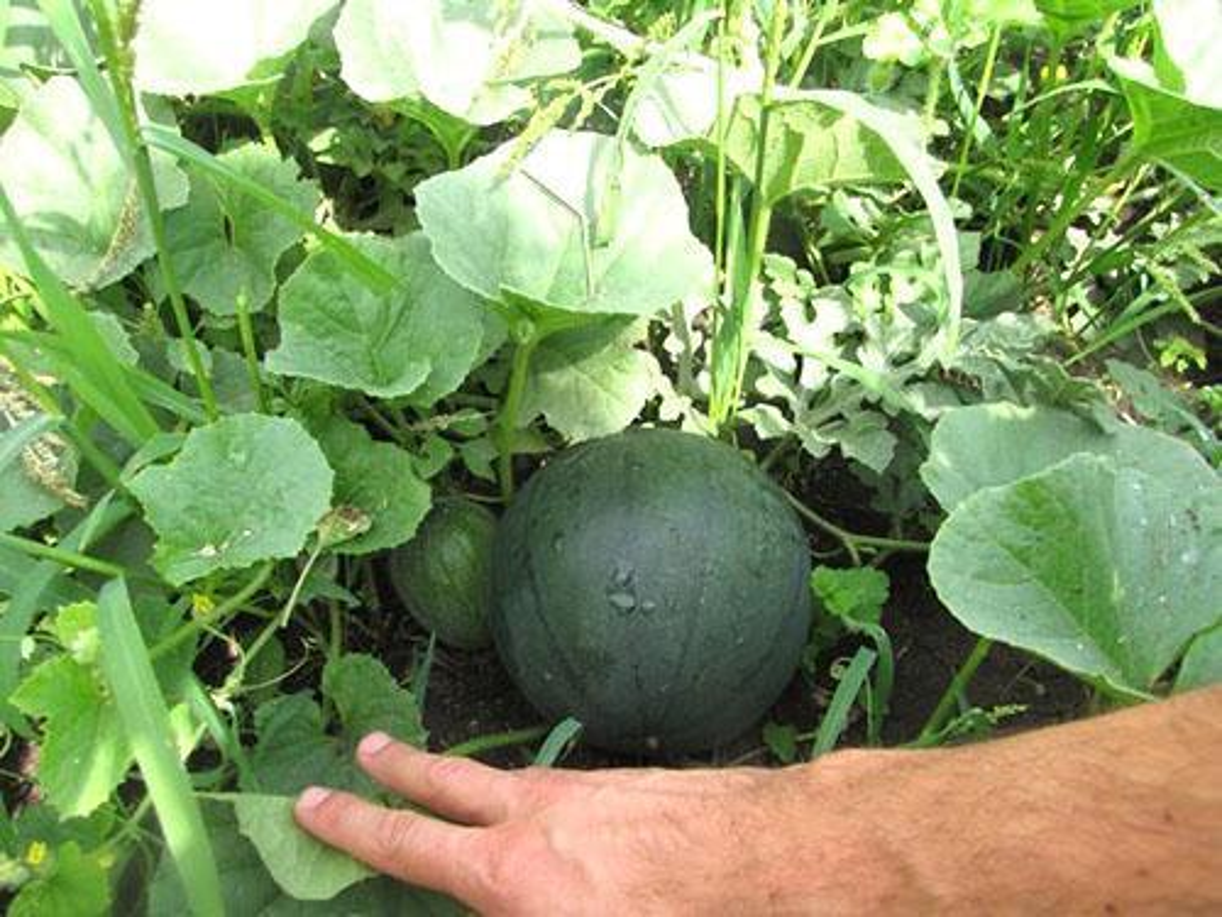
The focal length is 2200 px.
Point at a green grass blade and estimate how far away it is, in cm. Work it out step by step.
Position in the image: (922, 189)
Endpoints: (854, 94), (956, 348)
Size in pixels = √((956 - 854)² + (348 - 94)²) = 274 px
Real size ≈ 12.9 cm
Distance from the camera = focal length × real size / size in pixels = 2200 × 12.9 / 274 = 103.6 cm
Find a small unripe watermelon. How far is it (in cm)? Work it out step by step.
Position in the image: (651, 590)
Endpoints: (543, 468), (761, 715)
Size in pixels = √((761 - 543)² + (715 - 468)²) = 329 px
Real size ≈ 15.9 cm
Distance from the camera = focal length × real size / size in pixels = 2200 × 15.9 / 329 = 106.3 cm
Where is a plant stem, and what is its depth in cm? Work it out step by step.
Position in the image: (978, 103)
Endpoints: (951, 196), (998, 25)
Size in pixels = √((998 - 951)² + (196 - 25)²) = 177 px
Real size ≈ 9.6 cm
Distance from the camera = focal length × real size / size in pixels = 2200 × 9.6 / 177 = 119.3 cm
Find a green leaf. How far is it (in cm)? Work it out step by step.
Position in the image: (565, 228)
Endpoints: (416, 201), (707, 250)
Size in pixels = √((707 - 416)² + (250 - 201)²) = 295 px
Real size ≈ 14.5 cm
Distance from the camera = focal length × real size / size in pixels = 2200 × 14.5 / 295 = 108.1 cm
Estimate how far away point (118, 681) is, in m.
0.890
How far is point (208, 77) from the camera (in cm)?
112.1
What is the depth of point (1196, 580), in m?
1.004
